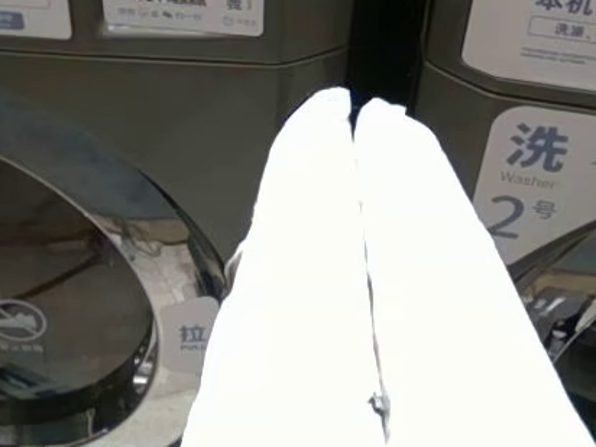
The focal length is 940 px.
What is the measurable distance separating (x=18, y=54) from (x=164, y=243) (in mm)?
199

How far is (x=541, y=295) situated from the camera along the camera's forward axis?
736 mm

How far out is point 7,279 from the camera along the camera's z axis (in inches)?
31.71

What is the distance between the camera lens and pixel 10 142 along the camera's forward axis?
68.3 centimetres

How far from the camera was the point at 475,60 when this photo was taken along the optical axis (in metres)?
0.592

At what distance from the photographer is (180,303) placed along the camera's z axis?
790 mm

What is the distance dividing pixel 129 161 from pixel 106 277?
0.470ft

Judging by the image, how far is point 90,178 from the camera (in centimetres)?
70.2

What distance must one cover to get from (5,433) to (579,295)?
0.581 meters

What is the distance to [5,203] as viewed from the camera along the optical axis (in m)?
0.739

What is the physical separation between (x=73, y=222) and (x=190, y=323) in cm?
13.8

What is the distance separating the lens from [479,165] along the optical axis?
646 mm

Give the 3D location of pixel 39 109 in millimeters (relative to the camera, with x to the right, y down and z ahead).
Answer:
(-180, -80, 650)

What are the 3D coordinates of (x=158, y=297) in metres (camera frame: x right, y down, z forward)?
(-0.117, 0.061, 0.789)

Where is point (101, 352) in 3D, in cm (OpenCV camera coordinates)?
(-18.0, 11.6, 86.2)

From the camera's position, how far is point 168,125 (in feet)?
2.151
